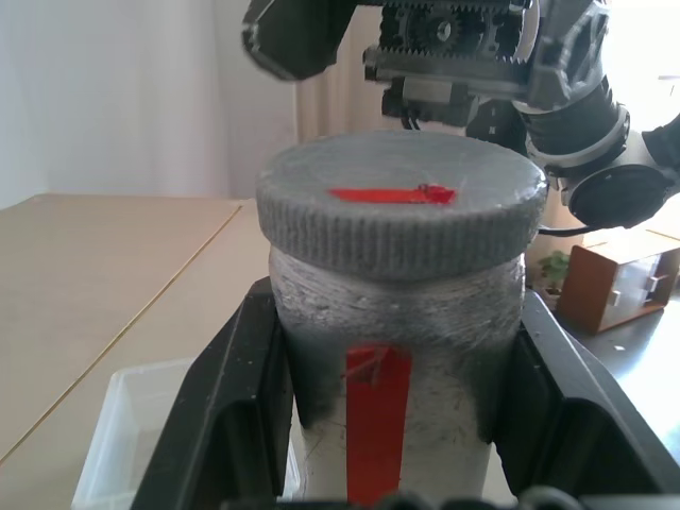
(1) So how far is the jar @ column 393, row 320 from the spot at column 205, row 378?
(A) 30 millimetres
(B) 18 millimetres
Solution: (A)
(2) Please compare the spot at column 430, row 142 and the jar @ column 393, row 320 and say which is nearer to the camera.
(A) the jar @ column 393, row 320
(B) the spot at column 430, row 142
Solution: (A)
(3) Work out how far the spot at column 430, row 142 is from the spot at column 326, row 477.
(A) 68 millimetres
(B) 47 millimetres
Solution: (A)
(4) Checking: how far is the spot at column 20, row 483 from my camera right now?
(A) 144 millimetres
(B) 229 millimetres
Solution: (B)
